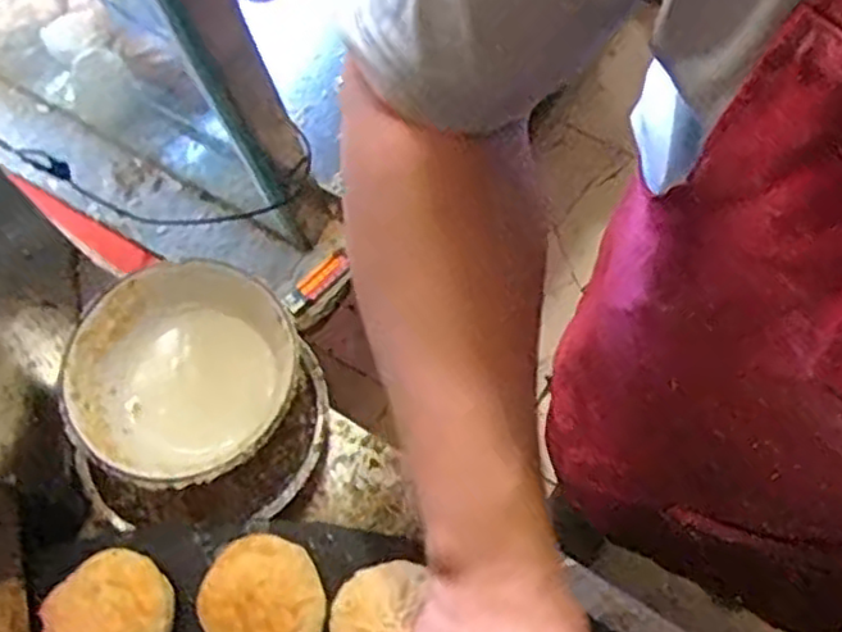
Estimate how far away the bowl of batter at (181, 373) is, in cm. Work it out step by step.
Endpoints: (59, 378), (298, 376)
True size ~ 16.2 cm
Size in pixels = sqrt((298 - 59)**2 + (378 - 376)**2) = 239 px
Focal length ~ 840 px
Depth = focal length * true size / size in pixels = 840 * 16.2 / 239 = 56.9 cm
